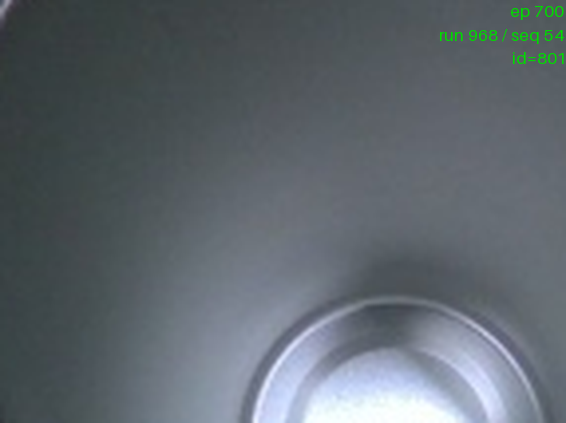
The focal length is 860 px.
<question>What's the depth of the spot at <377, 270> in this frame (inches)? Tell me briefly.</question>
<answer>Somewhere near 5.2 inches.</answer>
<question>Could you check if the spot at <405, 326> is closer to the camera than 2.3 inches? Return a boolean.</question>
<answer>false</answer>
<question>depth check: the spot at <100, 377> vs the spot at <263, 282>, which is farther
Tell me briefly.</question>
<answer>I'd go with the spot at <263, 282>.</answer>
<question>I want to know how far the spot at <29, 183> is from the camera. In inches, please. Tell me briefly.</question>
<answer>The spot at <29, 183> sits about 3.1 inches away.</answer>
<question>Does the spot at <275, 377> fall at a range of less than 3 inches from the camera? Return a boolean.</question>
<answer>false</answer>
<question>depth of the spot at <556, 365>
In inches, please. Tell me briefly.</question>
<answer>Close to 4.7 inches.</answer>
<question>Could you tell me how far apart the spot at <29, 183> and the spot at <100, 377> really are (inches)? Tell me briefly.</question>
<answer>Around 0.9 inches, point to point.</answer>
